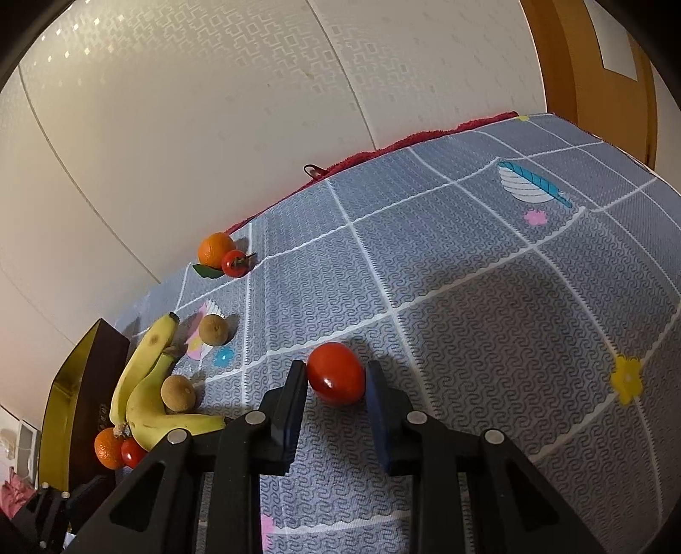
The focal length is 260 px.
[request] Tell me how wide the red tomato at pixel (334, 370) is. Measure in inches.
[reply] 1.0
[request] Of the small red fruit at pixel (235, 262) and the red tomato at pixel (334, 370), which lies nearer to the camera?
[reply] red tomato
